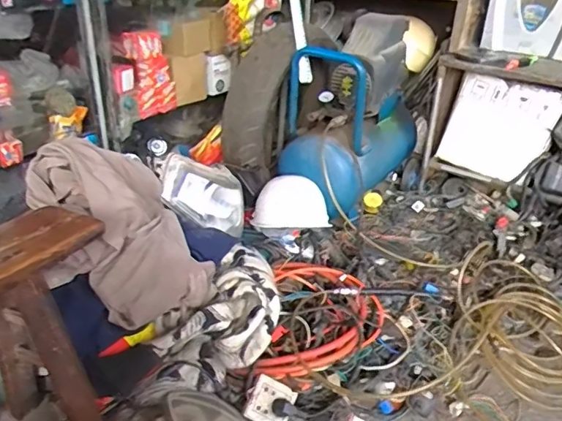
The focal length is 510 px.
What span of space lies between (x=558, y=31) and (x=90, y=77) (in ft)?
4.732

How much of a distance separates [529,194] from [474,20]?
639 mm

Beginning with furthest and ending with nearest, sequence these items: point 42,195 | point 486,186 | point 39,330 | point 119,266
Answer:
point 486,186 > point 42,195 > point 119,266 > point 39,330

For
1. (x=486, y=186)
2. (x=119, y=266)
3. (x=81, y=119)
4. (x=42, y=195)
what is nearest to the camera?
(x=119, y=266)

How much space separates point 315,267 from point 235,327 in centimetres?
36.4

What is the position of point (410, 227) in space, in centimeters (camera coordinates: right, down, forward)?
(40.3, 5.4, 159.1)

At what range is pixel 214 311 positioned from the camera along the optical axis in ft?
3.261

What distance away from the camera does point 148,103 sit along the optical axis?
142.2cm

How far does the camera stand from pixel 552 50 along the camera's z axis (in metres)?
1.624

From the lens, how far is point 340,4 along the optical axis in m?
2.027

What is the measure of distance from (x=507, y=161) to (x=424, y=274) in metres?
0.537

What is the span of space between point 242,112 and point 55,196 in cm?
55.5

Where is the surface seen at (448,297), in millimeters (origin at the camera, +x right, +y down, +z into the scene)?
(419, 217, 1280)

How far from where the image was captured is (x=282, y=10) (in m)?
1.634

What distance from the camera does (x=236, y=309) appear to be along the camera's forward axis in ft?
3.425

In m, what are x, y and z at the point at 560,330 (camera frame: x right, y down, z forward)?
(0.680, 0.293, 1.244)

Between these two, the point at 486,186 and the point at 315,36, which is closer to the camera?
the point at 315,36

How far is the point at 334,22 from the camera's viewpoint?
2.071m

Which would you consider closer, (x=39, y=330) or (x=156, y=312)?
(x=39, y=330)

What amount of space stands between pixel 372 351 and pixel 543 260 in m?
0.696

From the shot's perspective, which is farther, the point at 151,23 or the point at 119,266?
the point at 151,23

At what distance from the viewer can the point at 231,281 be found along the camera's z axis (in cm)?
107.6

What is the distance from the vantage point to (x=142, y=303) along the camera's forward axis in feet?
3.385
